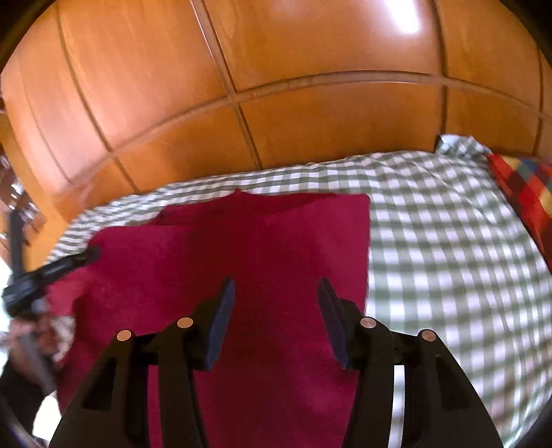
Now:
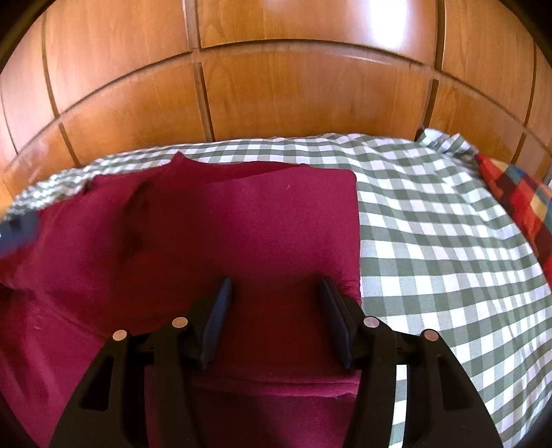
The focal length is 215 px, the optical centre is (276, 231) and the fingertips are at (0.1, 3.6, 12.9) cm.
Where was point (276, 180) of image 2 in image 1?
[310, 210]
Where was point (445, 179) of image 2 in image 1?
[455, 187]
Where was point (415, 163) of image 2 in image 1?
[427, 177]
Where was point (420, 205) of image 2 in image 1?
[427, 216]
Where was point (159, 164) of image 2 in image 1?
[221, 195]
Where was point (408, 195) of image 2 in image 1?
[418, 208]
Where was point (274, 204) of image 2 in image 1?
[300, 229]
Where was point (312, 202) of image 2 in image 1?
[335, 225]
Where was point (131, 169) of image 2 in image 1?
[197, 200]
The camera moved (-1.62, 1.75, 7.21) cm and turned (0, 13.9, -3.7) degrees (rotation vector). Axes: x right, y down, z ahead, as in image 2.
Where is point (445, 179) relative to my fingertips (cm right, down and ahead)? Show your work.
In image 1: (455, 187)
Lens distortion: too large to triangulate
Estimated depth: about 19.9 cm
Right of the camera: about 21.1 cm
Down from the camera: about -6.5 cm
Offset = (right, down, depth) - fingertips = (21.1, -6.5, 19.9) - (0.1, 3.6, 12.9) = (21.0, -10.1, 7.0) cm
Between the fingers? no
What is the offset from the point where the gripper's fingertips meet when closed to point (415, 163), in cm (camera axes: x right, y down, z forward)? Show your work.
In image 1: (427, 177)
Lens distortion: too large to triangulate
Estimated depth: about 21.9 cm
Right of the camera: about 17.6 cm
Down from the camera: about -8.7 cm
Offset = (right, down, depth) - fingertips = (17.6, -8.7, 21.9) - (0.1, 3.6, 12.9) = (17.5, -12.3, 9.0) cm
Between the fingers? no
